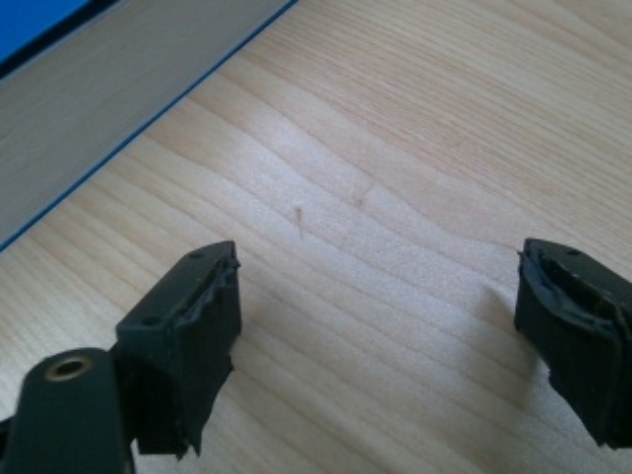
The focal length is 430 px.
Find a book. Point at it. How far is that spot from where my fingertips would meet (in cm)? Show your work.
Where the fingertips would meet: at (376, 269), depth ≈ 11.2 cm
Book: at (18, 143), depth ≈ 10.3 cm
Forward = object depth - fingertip depth = 10.3 - 11.2 = -0.9 cm
Right of the fingertips ≈ -8.7 cm
Down from the fingertips ≈ -3.1 cm
Total distance = √(forward² + right² + down²) = √((-0.9)² + (-8.7)² + (-3.1)²) = 9.3 cm
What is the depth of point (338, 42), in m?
0.152
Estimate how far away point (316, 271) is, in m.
0.111
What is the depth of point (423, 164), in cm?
12.7
